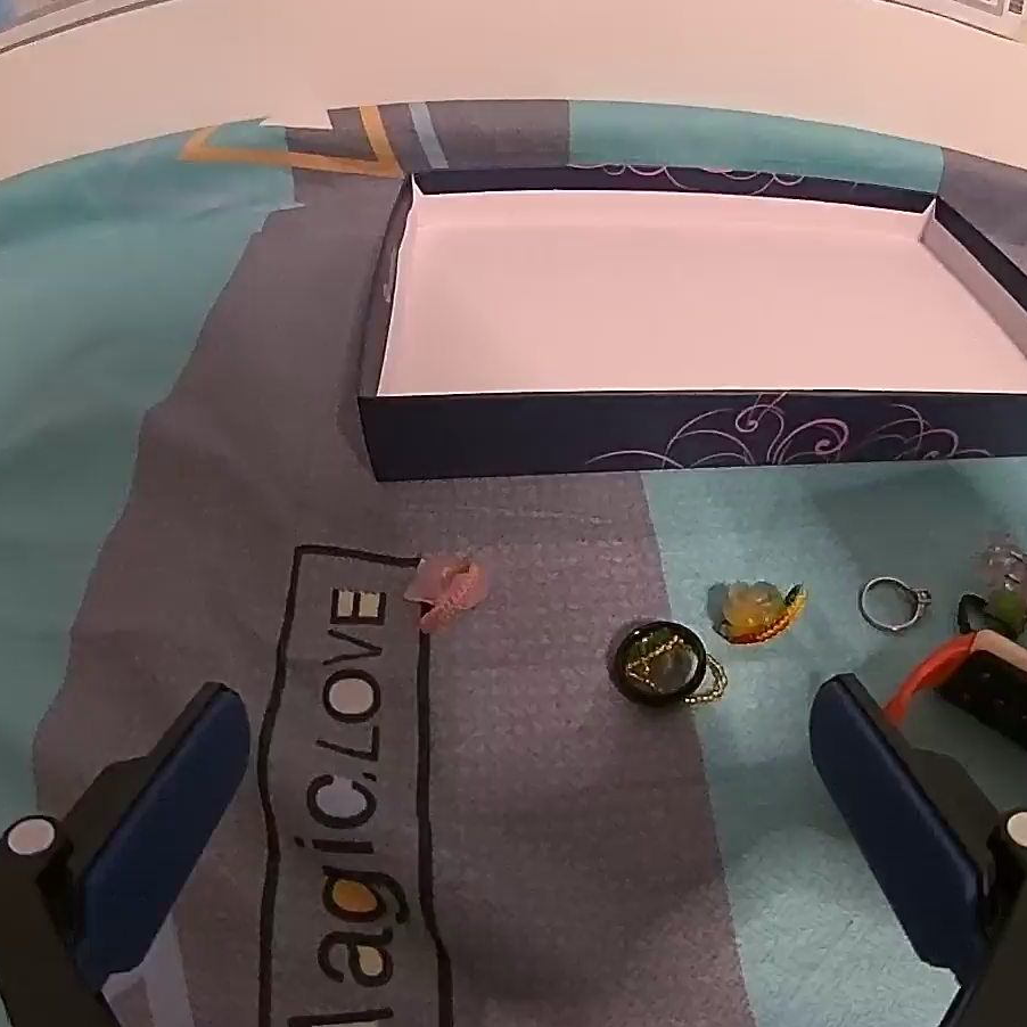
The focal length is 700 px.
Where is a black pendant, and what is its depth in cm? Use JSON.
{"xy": [659, 663], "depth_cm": 16.3}
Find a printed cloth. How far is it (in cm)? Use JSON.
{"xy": [67, 438], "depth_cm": 22.2}
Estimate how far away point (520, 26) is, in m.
0.34
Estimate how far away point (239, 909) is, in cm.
12.0
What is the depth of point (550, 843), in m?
0.14
